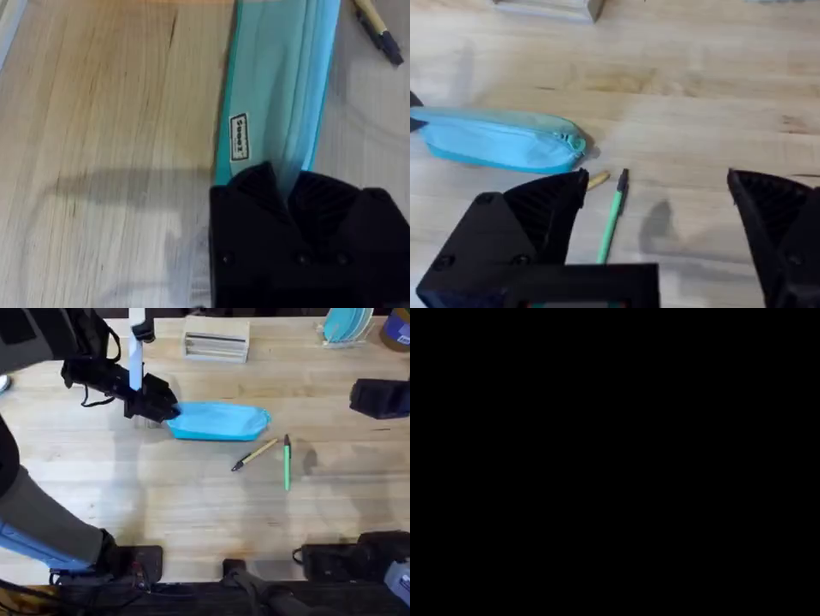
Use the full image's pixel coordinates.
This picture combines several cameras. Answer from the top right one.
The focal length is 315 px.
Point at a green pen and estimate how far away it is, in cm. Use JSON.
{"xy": [611, 217], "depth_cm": 42.2}
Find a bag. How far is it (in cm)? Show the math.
Position in the image: (496, 139)
Endpoints: (419, 131), (586, 148)
Size in the image = √((586 − 419)² + (148 − 131)²) = 168 px
True size ≈ 22.7 cm
Distance from the camera = focal length × true size ÷ size in the image = 315 × 22.7 ÷ 168 = 42.6 cm
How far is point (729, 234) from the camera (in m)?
0.410
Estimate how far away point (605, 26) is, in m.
0.517
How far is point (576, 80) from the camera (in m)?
0.492
